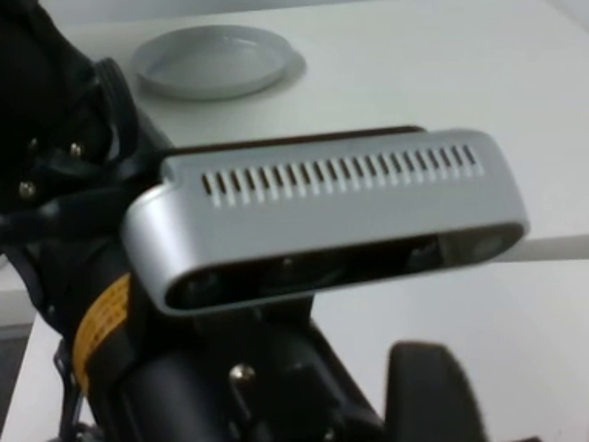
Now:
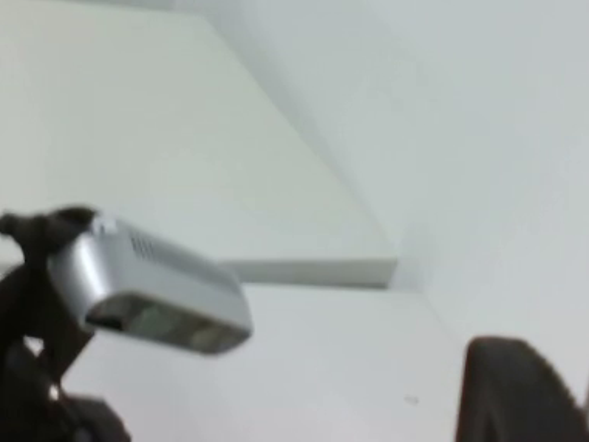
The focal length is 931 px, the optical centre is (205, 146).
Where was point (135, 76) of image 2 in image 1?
[455, 58]
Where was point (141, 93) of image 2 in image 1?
[464, 73]
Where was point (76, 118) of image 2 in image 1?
[395, 107]
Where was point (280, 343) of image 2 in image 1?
out of view
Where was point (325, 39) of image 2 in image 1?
out of view
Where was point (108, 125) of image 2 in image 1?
[431, 110]
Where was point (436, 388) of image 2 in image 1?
out of view
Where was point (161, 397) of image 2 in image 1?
[527, 383]
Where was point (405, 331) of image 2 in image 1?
out of view
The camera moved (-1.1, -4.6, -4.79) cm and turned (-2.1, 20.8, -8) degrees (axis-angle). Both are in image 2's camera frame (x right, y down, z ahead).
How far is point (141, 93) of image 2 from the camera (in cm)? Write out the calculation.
Same point in image 1: (464, 73)
Lens distortion: small
Without the rotation = (464, 73) rotated by (2.1, -20.8, 8) degrees = (130, 54)
Shift in y = 54 - 93 = -39 px
Pixels from centre = 54 - 146 = -92 px
Depth = (focal length * move down - pixels from centre * move ahead) / shift = (931 * (-4.6) - (-92) * (-4.79)) / (-39) = (-4282.6 - 440.68) / (-39) = -4723.28 / (-39) = 121.1 cm
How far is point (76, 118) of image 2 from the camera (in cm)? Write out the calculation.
Same point in image 1: (395, 107)
Lens distortion: small
Without the rotation = (395, 107) rotated by (2.1, -20.8, 8) degrees = (60, 76)
Shift in y = 76 - 118 = -42 px
Pixels from centre = 76 - 146 = -70 px
Depth = (focal length * move down - pixels from centre * move ahead) / shift = (931 * (-4.6) - (-70) * (-4.79)) / (-42) = (-4282.6 - 335.3) / (-42) = -4617.9 / (-42) = 109.9 cm
